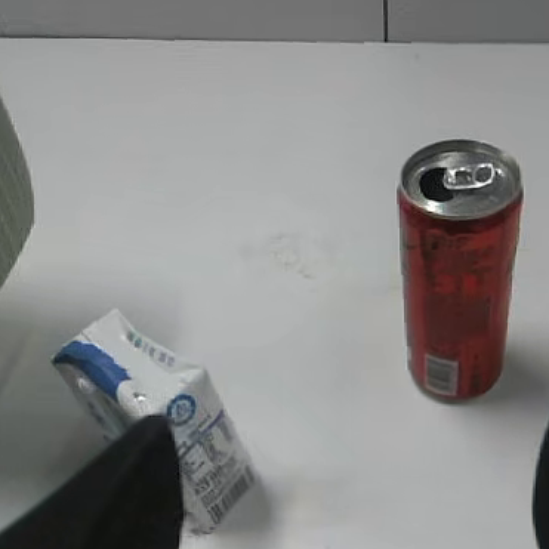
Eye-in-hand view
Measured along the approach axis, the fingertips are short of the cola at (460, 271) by 0.207 m.
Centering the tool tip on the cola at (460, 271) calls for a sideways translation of 0.049 m to the right.
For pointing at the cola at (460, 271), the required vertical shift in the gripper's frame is down.
